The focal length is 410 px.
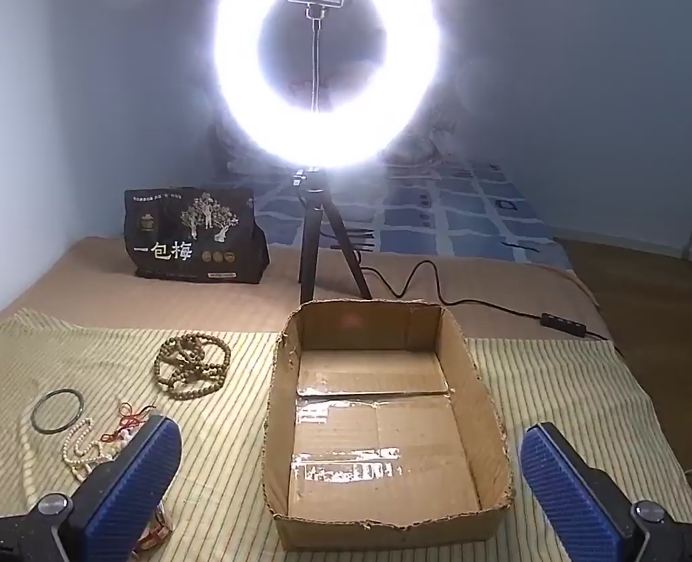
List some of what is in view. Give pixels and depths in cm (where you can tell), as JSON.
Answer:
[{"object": "ring light", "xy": [327, 53]}, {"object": "cardboard box", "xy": [487, 416], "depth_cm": 31.3}]

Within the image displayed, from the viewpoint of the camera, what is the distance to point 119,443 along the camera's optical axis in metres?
0.336

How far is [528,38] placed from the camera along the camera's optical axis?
1.369 m

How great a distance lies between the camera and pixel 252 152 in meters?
1.264

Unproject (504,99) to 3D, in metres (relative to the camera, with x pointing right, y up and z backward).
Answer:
(0.661, 0.770, -1.517)

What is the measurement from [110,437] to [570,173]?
1891 millimetres

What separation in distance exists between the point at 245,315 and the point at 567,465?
0.507 m

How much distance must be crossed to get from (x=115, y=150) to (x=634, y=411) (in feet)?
3.552

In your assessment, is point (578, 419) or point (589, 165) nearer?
point (578, 419)

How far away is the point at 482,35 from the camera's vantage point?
140.0 cm

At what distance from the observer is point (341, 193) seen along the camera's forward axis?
1.090 meters

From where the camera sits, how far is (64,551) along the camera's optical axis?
0.046 metres

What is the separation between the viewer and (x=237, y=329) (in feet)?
1.703

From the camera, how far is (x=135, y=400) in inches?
15.40

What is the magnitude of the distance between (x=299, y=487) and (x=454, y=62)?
65.46 inches

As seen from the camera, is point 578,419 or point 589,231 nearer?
point 578,419

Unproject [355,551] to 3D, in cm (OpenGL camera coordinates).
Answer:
(0.7, -20.0, -25.6)

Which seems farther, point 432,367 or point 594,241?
point 594,241
